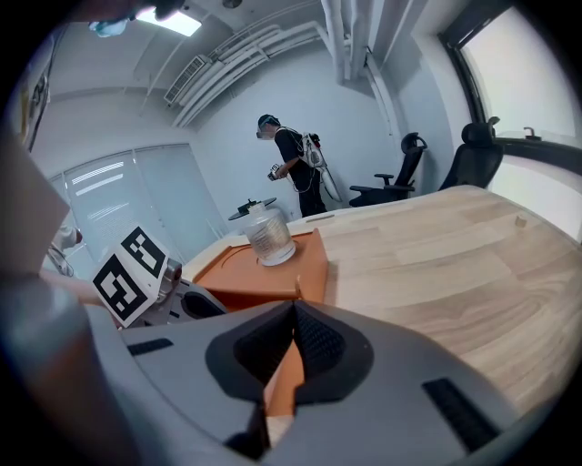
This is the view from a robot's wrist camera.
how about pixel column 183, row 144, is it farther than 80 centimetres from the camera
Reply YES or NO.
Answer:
YES
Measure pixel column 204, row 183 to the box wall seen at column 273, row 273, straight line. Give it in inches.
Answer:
Roughly 110.7 inches in a straight line.
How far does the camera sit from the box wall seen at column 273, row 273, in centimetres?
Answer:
Looks like 19.3 centimetres.
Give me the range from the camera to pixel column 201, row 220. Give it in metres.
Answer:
It's 2.150 metres away.
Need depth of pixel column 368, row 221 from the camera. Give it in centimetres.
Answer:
I'd estimate 37.2 centimetres.
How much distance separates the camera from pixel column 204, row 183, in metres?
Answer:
It's roughly 2.249 metres from the lens.
